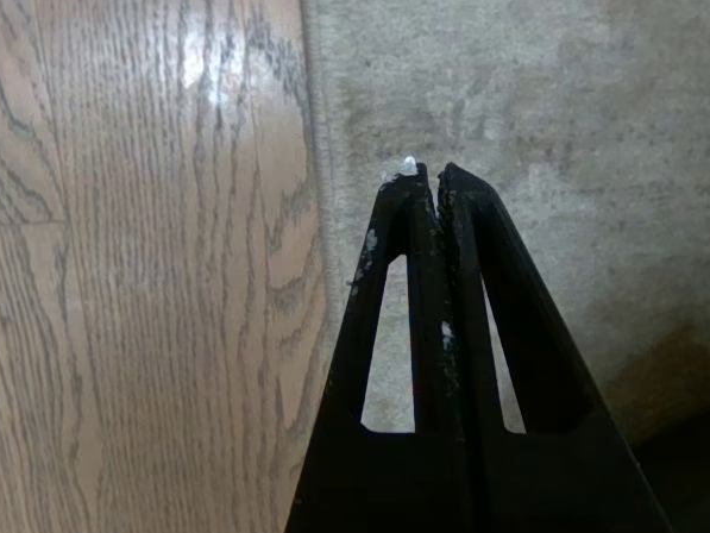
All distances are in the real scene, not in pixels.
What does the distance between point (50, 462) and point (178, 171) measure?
0.227m

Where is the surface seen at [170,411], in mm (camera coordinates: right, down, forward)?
(-123, 96, 534)

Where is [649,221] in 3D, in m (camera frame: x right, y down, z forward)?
(0.183, -0.028, 0.483)

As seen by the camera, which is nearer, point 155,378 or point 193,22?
point 193,22

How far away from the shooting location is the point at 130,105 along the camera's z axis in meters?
0.474

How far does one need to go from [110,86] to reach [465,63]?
213 millimetres

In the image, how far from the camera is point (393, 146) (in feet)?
1.551

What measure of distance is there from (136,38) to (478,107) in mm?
207

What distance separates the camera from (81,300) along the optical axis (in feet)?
1.684

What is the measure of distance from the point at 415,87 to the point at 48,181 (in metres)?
0.234

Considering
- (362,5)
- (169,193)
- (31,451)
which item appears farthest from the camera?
(31,451)

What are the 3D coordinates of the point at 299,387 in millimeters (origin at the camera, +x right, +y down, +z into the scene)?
(-37, 79, 526)

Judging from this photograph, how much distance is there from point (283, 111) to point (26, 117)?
15.7 cm

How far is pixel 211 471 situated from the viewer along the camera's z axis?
548mm

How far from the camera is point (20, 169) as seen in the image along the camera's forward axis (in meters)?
0.489

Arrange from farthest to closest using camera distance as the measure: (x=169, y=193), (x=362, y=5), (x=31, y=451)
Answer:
1. (x=31, y=451)
2. (x=169, y=193)
3. (x=362, y=5)

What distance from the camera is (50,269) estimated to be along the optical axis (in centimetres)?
50.8

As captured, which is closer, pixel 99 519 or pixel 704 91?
pixel 704 91

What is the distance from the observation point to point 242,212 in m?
0.492

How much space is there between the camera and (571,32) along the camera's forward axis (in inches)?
17.80

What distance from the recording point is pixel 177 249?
500mm

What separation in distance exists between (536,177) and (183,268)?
0.748ft

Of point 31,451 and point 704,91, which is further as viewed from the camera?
point 31,451
